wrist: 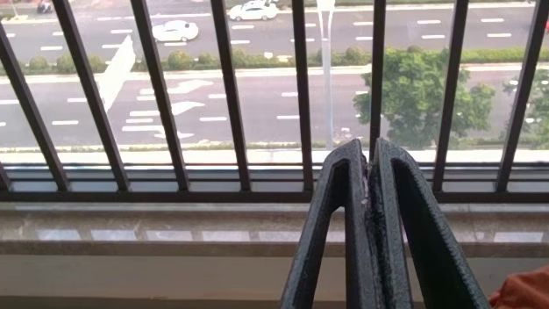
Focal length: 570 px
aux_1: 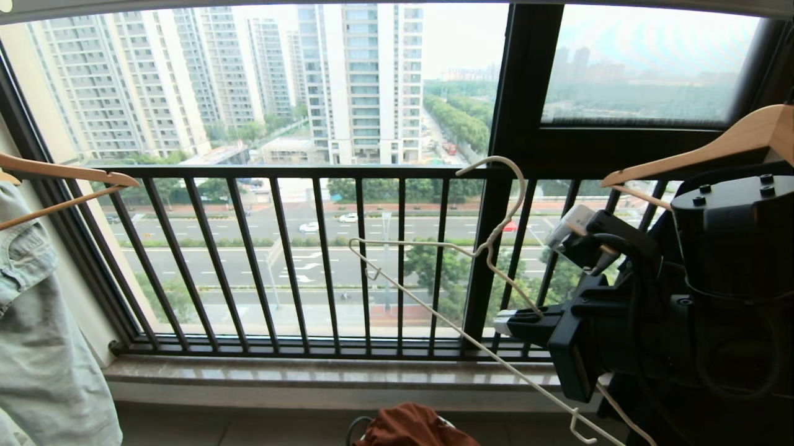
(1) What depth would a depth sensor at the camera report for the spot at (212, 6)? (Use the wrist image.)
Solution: About 923mm.
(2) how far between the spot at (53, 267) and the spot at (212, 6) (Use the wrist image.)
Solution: About 676mm.
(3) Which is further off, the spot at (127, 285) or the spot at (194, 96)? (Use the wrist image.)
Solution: The spot at (127, 285).
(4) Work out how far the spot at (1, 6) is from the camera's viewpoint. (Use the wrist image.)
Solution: About 984mm.
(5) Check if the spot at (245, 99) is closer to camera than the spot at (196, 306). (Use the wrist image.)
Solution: Yes.
